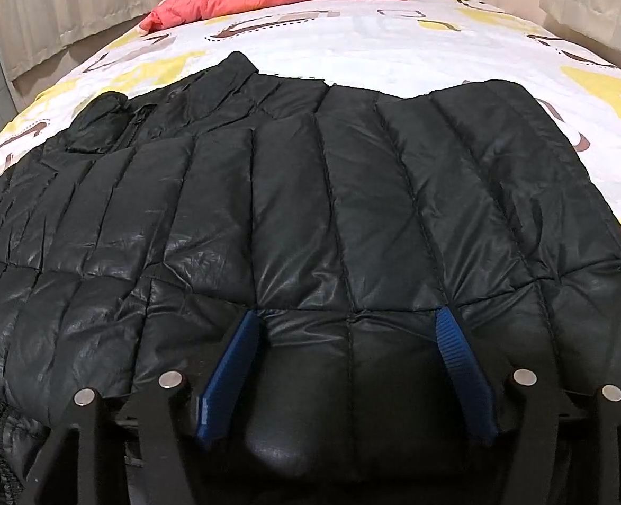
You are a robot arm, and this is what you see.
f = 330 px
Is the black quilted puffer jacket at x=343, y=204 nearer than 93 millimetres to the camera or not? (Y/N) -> N
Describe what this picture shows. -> A black quilted jacket lies spread out on a bed with a patterned white sheet, with two blue-padded gripper fingers in front of it and a reddish-pink fabric item at the far end.
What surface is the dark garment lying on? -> A bed with a patterned sheet
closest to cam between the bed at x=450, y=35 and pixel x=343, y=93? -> Pixel x=343, y=93, by the look of it.
